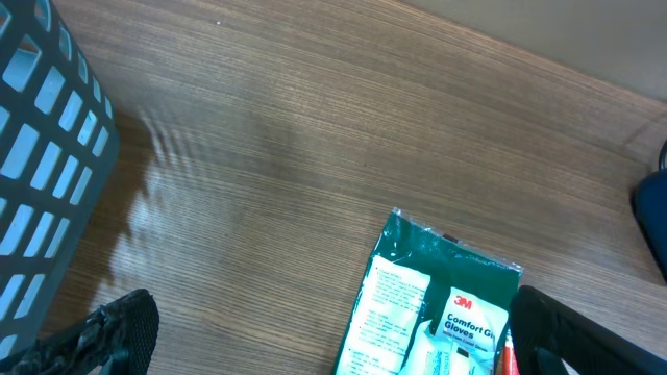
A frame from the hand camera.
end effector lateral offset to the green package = Right by 8.8 centimetres.
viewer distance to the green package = 29.1 centimetres.
